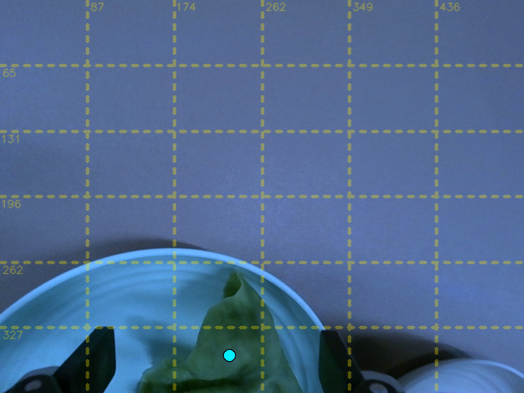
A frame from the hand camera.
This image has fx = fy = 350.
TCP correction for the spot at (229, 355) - 5 mm to the right, 6 mm down
